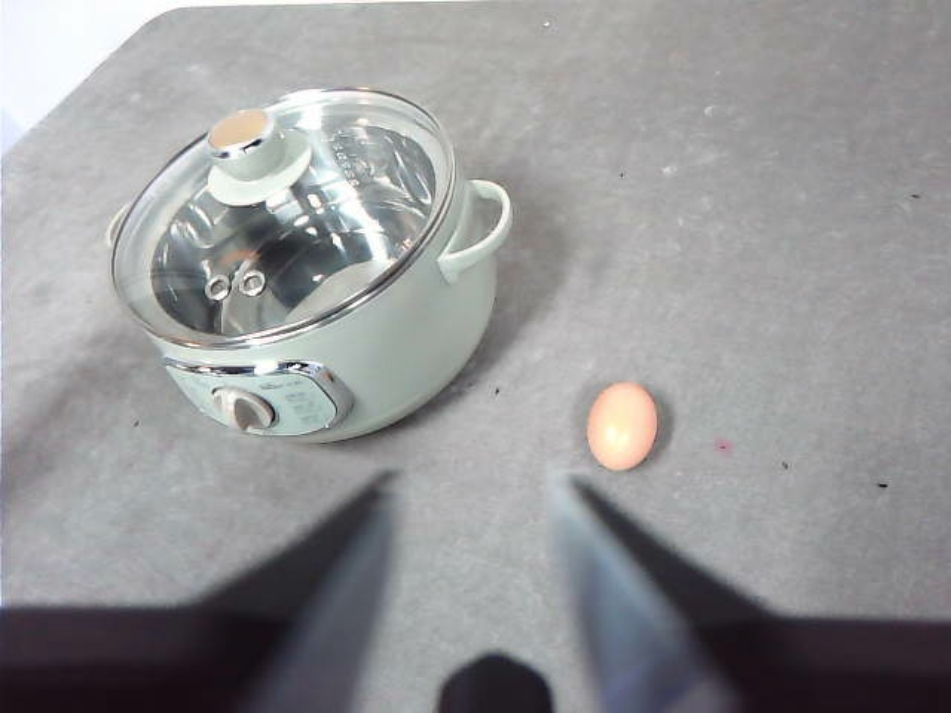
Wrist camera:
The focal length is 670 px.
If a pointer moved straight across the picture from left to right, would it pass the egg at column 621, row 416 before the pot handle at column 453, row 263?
no
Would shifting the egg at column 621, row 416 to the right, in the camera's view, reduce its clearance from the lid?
no
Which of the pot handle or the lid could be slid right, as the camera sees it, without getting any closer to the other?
the pot handle
